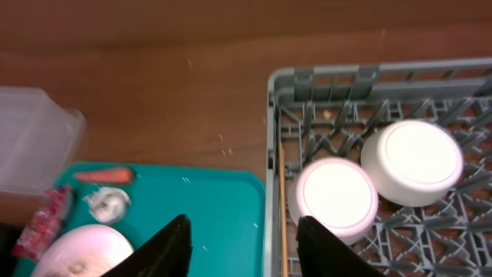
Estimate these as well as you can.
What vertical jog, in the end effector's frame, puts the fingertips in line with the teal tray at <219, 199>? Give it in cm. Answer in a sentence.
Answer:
The up/down offset of the teal tray at <219, 199> from the tool axis, in the gripper frame, is 20.0 cm down.
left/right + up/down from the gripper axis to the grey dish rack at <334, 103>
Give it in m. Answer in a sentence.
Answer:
The alignment correction needed for the grey dish rack at <334, 103> in the gripper's frame is 0.159 m to the right and 0.058 m down.
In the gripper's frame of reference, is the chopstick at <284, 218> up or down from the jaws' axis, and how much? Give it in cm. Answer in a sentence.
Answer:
In the tool frame, the vertical correction needed to align with the chopstick at <284, 218> is 19.0 cm down.
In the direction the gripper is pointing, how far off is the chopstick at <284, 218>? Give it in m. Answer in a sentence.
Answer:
The approach depth from the fingertips to the chopstick at <284, 218> is about 0.213 m.
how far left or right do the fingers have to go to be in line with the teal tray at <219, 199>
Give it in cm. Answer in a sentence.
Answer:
The side offset from the fingertips to the teal tray at <219, 199> works out to 4.3 cm to the left.
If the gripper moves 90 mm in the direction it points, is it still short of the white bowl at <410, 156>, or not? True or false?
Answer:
True
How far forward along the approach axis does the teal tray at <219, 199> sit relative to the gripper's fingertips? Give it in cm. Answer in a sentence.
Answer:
Along the gripper's pointing direction, the teal tray at <219, 199> lies ahead of the fingertips by 26.9 cm.
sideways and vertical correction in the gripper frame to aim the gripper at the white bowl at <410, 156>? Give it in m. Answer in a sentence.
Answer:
The sideways and vertical offset from the gripper's axis to the white bowl at <410, 156> is 0.209 m to the right and 0.080 m down.
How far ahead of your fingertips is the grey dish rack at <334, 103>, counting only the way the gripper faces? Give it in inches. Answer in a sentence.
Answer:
The fingertips would draw even with the grey dish rack at <334, 103> after a forward move of 14.2 in.
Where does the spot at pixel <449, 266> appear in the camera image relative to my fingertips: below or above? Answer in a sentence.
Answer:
In the camera image, the spot at pixel <449, 266> is below the fingertips.
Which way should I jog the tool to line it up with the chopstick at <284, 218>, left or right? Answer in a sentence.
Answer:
The chopstick at <284, 218> is positioned to the gripper's right.
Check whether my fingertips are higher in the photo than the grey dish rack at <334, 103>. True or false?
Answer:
False.
